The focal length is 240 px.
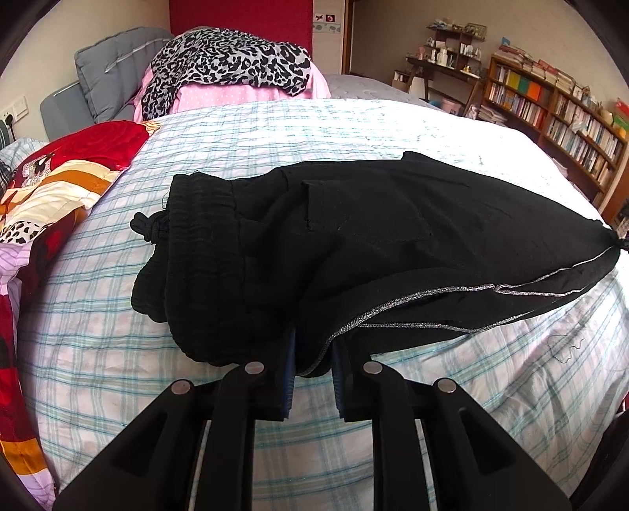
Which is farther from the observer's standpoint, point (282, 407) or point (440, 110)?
point (440, 110)

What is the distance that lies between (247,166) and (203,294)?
24.0 centimetres

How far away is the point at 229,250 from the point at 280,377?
3.66 inches

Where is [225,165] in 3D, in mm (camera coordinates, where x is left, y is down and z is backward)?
(125, -134, -314)

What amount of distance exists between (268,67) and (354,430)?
3.145ft

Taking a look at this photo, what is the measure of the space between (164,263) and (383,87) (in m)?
2.354

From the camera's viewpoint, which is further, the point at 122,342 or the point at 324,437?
the point at 122,342

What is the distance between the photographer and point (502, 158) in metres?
0.445

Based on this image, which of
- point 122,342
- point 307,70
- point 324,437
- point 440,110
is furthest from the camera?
point 440,110

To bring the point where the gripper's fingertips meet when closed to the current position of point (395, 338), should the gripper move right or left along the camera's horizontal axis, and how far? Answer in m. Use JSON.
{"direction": "right", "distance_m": 0.053}

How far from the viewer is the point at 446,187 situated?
0.858ft

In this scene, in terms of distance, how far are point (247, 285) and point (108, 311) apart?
0.140 metres

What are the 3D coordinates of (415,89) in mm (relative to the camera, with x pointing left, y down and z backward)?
(-1473, -2414, -2590)

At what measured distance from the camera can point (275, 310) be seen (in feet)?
0.436

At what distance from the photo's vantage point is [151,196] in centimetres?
25.1

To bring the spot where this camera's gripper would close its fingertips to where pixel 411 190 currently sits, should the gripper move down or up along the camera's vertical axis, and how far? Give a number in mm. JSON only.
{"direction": "up", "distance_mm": 110}

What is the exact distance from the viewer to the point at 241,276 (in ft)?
0.451

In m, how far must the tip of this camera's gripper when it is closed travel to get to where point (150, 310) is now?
0.110

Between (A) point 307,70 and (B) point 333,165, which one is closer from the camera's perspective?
(B) point 333,165

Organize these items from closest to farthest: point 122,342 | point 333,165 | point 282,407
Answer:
point 282,407 → point 122,342 → point 333,165

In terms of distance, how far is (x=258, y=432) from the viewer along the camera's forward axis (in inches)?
4.49

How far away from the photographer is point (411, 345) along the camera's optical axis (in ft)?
0.477

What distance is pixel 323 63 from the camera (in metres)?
2.662

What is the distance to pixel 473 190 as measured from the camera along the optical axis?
27.1cm

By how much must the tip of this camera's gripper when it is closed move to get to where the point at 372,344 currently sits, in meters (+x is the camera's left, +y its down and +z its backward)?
(-0.038, 0.019, -0.011)

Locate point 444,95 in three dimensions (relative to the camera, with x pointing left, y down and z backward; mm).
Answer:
(-1789, -2215, -2352)

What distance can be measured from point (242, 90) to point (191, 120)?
434 millimetres
